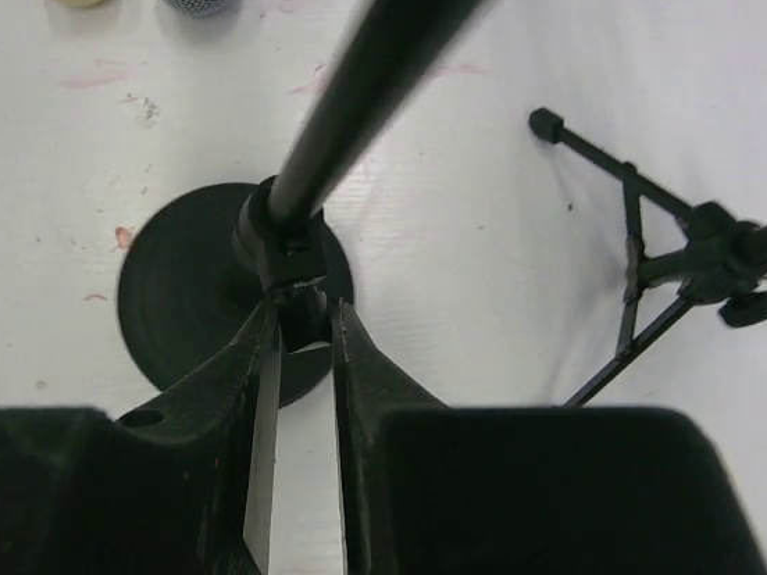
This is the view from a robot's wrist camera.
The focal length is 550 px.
If you stood in front of the camera looking at it, would the stand at (x=723, y=263) be on your left?
Yes.
Would a small pan to the left move the stand at (x=723, y=263) closer to the edge of the picture?
Yes.
